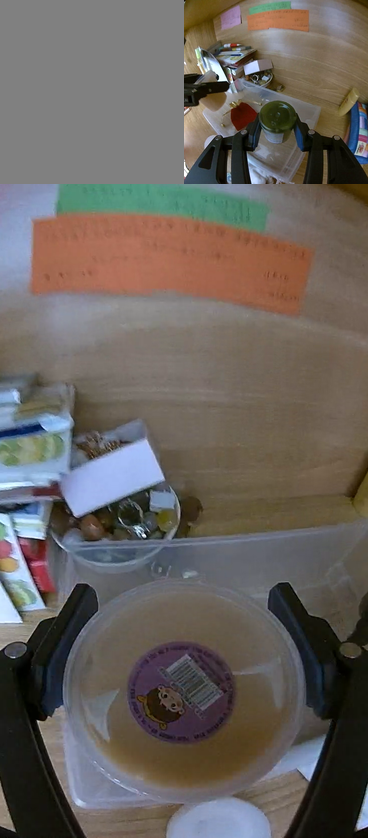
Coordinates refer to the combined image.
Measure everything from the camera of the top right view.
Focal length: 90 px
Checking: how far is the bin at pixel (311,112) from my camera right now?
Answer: The camera is 7.3 in from the bin at pixel (311,112).
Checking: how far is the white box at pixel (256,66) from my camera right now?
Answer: The camera is 9.6 in from the white box at pixel (256,66).
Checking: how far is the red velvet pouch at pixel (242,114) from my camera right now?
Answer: The camera is 9.3 in from the red velvet pouch at pixel (242,114).
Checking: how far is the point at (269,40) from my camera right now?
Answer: The camera is 9.6 in from the point at (269,40).
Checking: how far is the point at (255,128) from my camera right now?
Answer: The camera is 3.2 in from the point at (255,128).
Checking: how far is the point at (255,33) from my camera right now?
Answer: The camera is 9.7 in from the point at (255,33).
